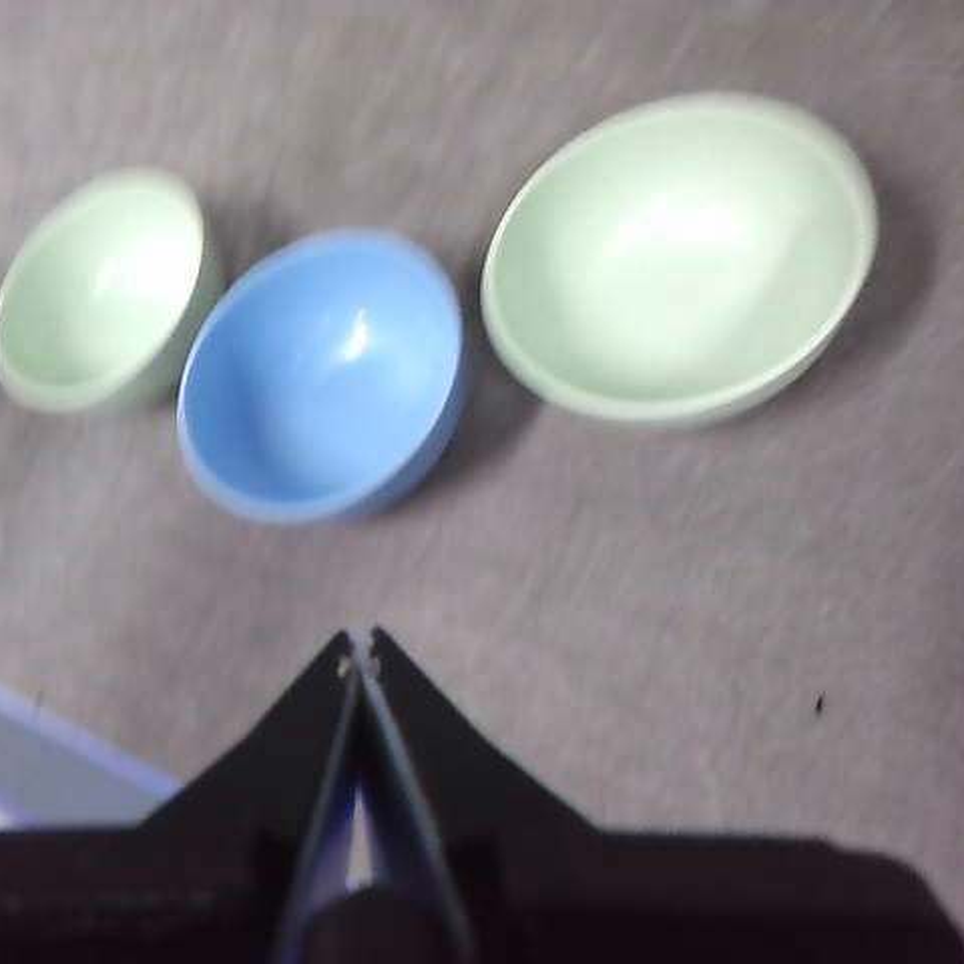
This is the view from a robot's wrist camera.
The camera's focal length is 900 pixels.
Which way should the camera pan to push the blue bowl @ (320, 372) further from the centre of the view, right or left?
right

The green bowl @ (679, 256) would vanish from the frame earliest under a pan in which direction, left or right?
left

